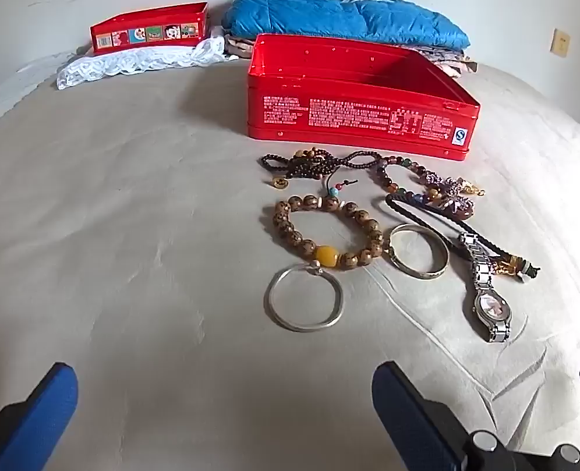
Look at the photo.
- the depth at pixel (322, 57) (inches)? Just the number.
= 20.0
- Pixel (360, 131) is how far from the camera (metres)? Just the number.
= 0.351
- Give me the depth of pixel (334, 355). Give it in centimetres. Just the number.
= 18.8
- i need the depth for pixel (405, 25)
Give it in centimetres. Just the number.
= 56.9
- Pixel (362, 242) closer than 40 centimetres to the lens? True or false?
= true
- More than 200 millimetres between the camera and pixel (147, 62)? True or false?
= true
